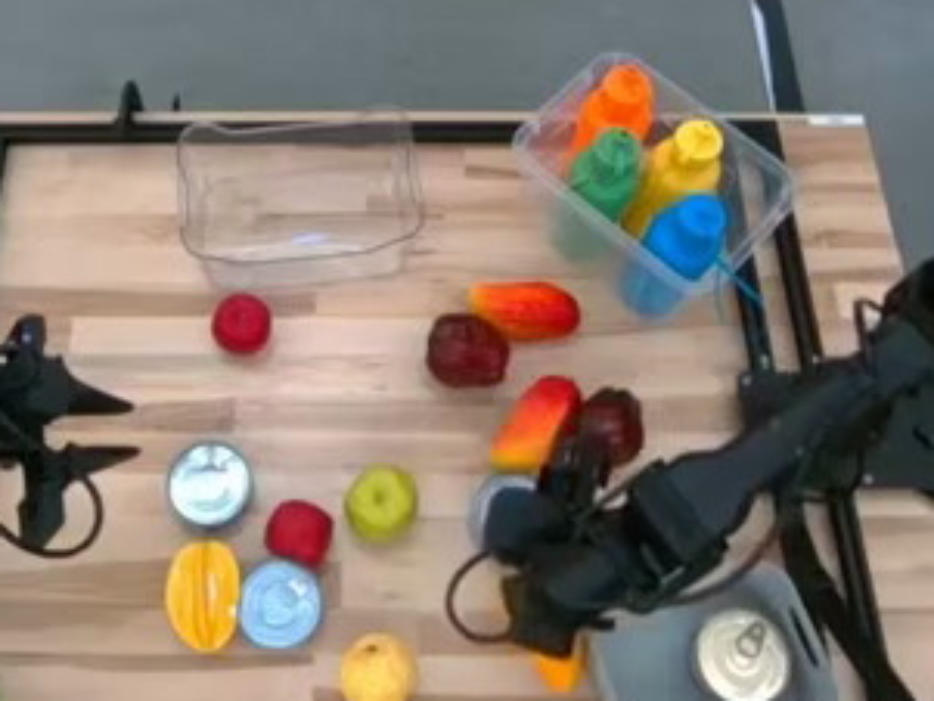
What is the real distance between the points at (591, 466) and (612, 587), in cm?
15.8
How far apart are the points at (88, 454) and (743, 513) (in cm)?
47.9
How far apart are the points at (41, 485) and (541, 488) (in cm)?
41.8
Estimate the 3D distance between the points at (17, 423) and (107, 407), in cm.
12.0
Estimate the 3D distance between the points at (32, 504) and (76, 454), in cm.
5.3
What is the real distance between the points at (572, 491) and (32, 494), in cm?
44.2
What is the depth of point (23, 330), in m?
0.789
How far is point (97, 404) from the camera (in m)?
0.815
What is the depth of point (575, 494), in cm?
84.2
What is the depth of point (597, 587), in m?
0.695
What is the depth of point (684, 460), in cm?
67.1
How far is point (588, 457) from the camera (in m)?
0.848
